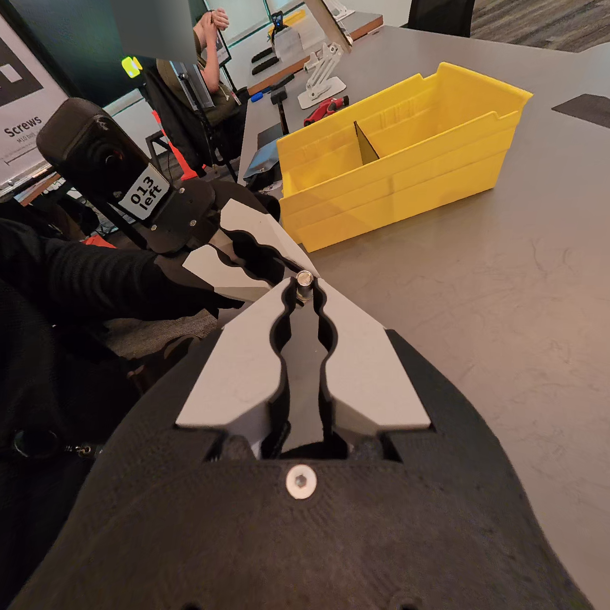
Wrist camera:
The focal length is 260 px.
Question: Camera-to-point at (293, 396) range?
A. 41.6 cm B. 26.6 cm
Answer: B

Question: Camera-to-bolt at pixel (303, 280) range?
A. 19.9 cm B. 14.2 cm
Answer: B

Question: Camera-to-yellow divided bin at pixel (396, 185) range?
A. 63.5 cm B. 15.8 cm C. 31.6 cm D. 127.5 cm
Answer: C

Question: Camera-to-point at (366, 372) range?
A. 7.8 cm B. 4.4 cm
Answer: A

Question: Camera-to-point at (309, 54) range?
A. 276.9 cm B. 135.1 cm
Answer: B

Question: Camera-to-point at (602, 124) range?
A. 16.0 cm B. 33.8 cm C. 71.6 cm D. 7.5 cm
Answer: B

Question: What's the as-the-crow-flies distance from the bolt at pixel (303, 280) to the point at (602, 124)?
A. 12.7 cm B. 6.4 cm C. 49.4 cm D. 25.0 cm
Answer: C

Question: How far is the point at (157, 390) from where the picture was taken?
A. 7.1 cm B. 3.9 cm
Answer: A

